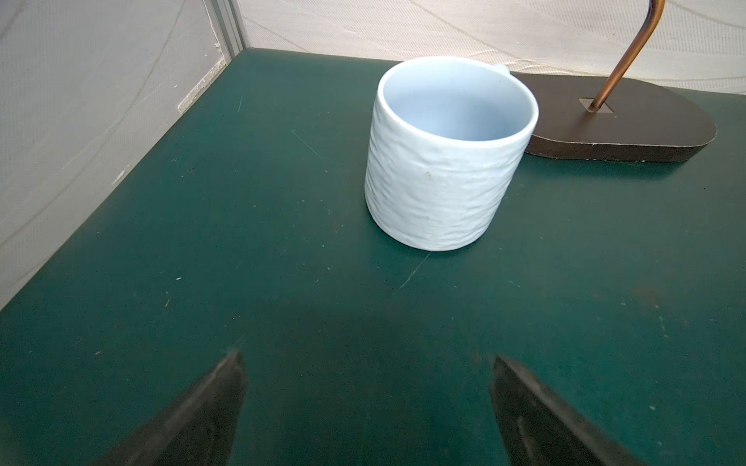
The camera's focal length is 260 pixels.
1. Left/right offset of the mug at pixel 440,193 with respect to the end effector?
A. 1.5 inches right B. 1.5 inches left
A.
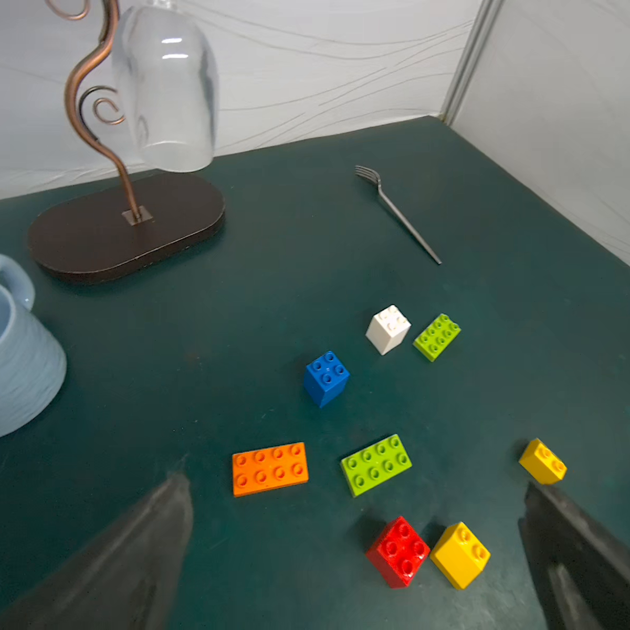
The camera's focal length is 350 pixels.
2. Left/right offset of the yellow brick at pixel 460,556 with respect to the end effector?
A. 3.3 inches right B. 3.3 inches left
A.
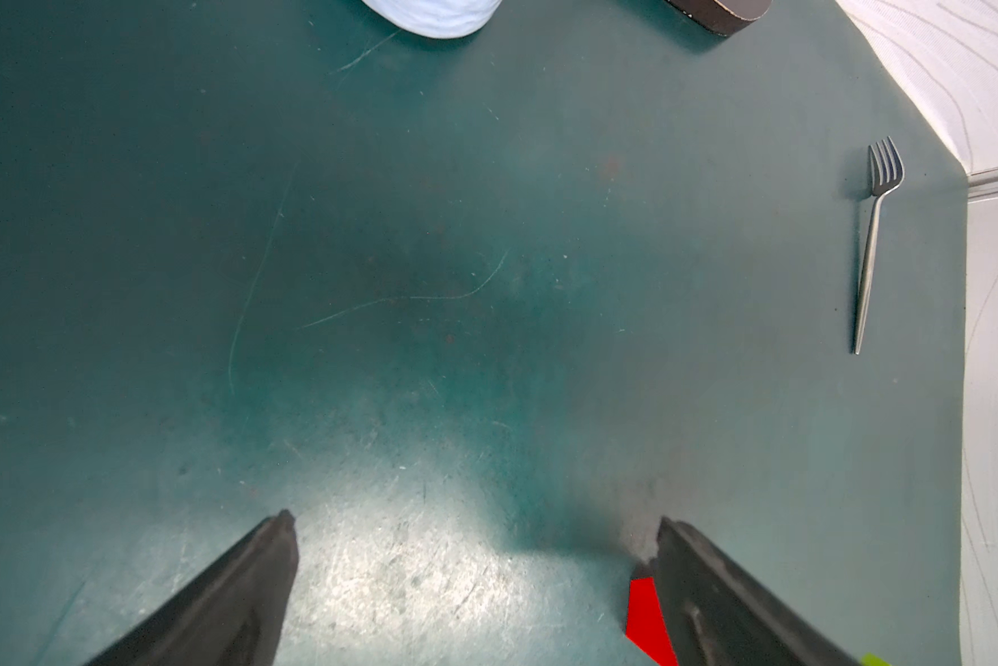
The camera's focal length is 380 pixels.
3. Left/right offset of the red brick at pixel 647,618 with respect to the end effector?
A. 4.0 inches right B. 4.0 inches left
A.
